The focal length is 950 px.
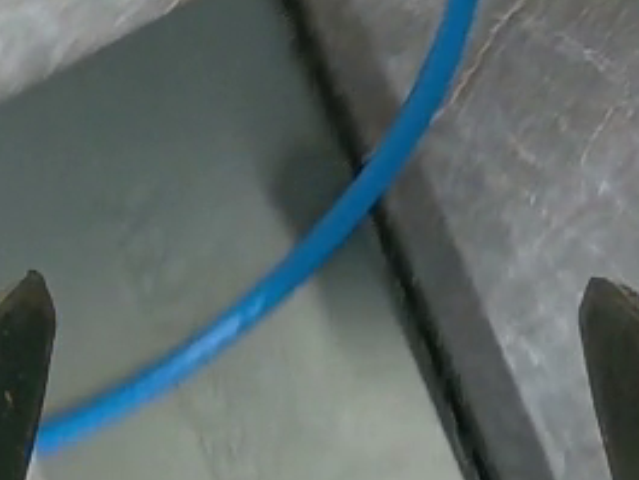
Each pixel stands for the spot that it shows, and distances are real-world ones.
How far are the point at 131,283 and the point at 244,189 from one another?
0.116 ft

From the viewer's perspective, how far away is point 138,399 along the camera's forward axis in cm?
21.2

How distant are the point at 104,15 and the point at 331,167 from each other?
0.259 ft

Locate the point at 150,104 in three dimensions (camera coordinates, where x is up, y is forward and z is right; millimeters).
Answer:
(29, 203, -37)

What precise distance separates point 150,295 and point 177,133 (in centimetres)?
3.7

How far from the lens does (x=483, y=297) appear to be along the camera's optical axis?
21.1 cm

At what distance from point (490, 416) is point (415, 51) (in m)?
0.083

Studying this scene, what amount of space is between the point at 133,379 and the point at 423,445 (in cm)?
6.5

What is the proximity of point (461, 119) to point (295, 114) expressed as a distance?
0.038 m

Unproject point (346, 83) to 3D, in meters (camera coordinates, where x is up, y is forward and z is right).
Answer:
(0.036, 0.213, 0.006)

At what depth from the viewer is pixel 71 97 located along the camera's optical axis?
0.210m

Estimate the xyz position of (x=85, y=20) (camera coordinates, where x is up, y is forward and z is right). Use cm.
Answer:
(5.5, 23.3, -5.8)

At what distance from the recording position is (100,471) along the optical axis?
0.730 ft

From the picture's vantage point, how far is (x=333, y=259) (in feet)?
0.640

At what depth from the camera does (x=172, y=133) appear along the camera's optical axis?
0.665ft

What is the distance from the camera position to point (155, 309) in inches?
8.30

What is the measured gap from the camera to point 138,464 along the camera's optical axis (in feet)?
0.719

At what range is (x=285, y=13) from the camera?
0.195 m
